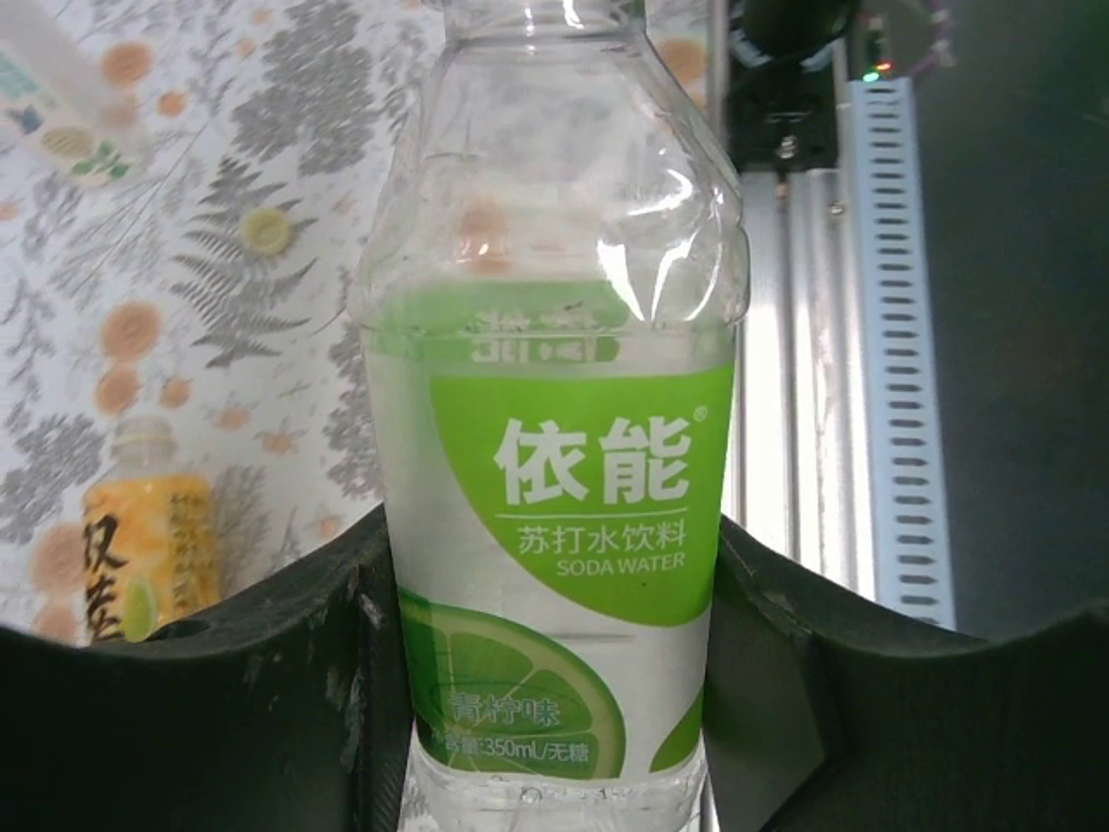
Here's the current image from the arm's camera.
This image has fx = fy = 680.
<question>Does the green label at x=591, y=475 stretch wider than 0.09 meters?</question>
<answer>no</answer>
